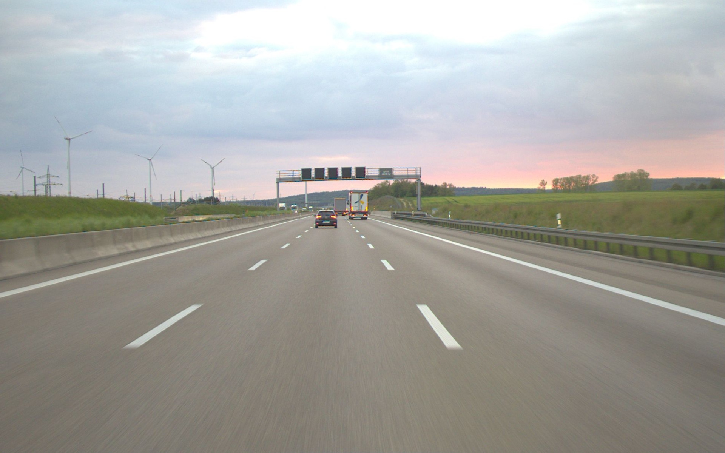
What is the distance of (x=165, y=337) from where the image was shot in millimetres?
14842

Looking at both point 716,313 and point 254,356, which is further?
point 716,313

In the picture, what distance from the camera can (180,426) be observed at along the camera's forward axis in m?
8.92

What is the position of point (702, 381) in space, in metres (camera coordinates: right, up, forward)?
(3.01, -1.39, 11.36)

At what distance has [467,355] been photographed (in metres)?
13.2

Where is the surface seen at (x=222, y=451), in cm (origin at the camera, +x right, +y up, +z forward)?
(-85, -141, 801)

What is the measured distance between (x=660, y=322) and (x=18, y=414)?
391 inches

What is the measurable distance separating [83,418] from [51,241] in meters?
22.4

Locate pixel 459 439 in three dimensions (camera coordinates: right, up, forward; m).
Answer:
(0.65, -1.41, 8.44)

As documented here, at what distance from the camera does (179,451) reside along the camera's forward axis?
26.3ft

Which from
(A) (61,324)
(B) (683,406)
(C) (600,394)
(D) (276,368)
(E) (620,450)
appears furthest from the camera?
(A) (61,324)

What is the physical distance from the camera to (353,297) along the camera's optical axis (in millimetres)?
21382

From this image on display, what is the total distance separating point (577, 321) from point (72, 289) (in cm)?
1017

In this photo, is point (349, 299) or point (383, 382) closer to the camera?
point (383, 382)

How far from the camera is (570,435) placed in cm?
864

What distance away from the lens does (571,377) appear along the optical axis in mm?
11562

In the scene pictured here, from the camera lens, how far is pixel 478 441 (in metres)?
8.33

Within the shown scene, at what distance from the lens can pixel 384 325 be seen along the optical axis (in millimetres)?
16419

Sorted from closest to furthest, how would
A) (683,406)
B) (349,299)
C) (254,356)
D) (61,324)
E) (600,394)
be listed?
(683,406) < (600,394) < (254,356) < (61,324) < (349,299)

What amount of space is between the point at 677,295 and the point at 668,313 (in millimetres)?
4009

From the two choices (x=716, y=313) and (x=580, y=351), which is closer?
(x=580, y=351)

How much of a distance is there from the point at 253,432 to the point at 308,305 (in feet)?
35.1

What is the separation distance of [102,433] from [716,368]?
6.22 metres
